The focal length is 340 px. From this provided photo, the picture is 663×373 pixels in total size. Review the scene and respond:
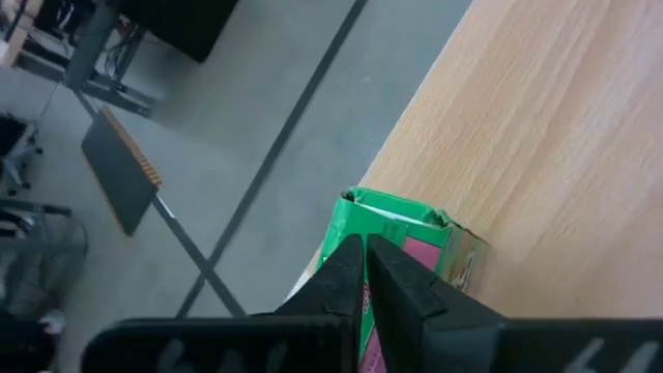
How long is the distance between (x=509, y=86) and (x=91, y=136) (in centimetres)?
369.9

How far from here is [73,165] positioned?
10.260 ft

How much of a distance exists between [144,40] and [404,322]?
353.5 cm

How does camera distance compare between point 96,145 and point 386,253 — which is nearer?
point 386,253

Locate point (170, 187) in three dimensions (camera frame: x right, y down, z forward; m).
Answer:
(-1.072, -0.019, 2.184)

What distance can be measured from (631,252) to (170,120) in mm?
2612

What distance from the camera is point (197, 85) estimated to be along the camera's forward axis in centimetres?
228.2

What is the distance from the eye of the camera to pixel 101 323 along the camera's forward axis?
229.2 cm

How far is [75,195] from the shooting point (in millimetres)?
2961

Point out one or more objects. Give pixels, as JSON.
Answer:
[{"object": "green cereal box", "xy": [399, 244]}]

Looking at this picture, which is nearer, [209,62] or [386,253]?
[386,253]

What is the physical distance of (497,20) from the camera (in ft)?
0.75

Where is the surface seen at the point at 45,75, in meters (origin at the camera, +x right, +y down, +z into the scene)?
(-1.830, -0.726, 2.101)

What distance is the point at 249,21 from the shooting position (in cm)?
211.5

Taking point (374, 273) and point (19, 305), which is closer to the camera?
point (374, 273)

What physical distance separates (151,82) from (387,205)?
305.2cm

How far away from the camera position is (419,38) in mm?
1403

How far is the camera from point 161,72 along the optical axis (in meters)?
2.61
